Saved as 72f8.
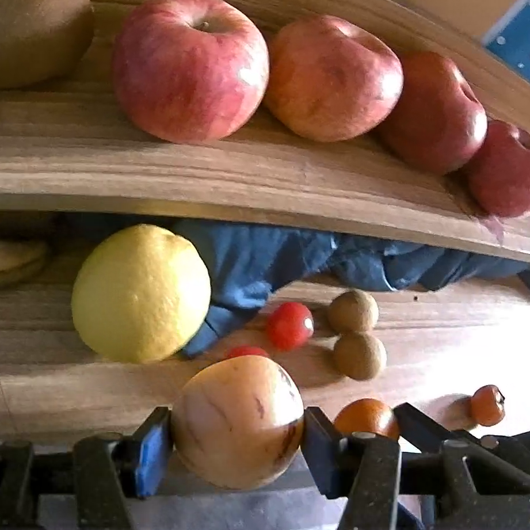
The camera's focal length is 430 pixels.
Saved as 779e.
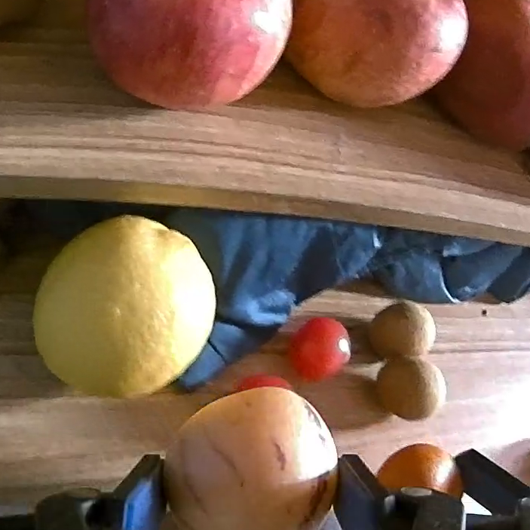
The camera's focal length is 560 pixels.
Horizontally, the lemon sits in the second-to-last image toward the left.
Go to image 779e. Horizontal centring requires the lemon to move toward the right.
